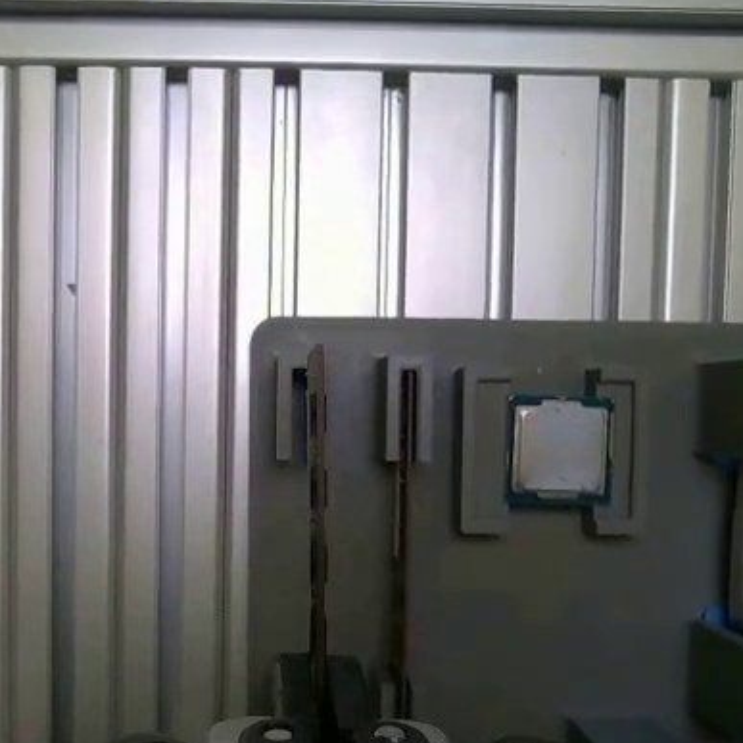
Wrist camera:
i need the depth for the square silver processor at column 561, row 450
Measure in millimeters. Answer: That's 256 mm.
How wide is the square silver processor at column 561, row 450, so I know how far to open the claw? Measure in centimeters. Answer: That'd be about 3.3 cm.
